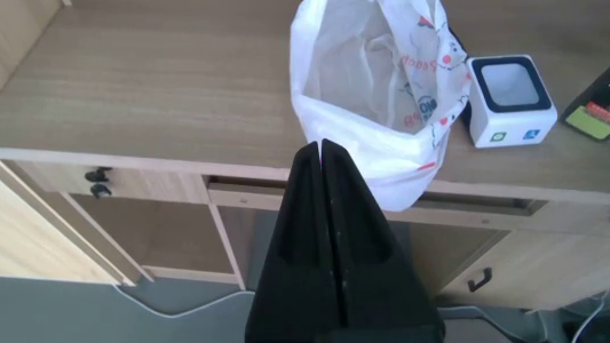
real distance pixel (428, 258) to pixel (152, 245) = 0.74 m
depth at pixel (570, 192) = 0.51 m
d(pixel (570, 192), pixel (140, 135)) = 0.57 m
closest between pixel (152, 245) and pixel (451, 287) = pixel (451, 287)
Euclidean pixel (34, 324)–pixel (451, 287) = 1.12 m
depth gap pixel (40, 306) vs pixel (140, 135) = 0.55 m
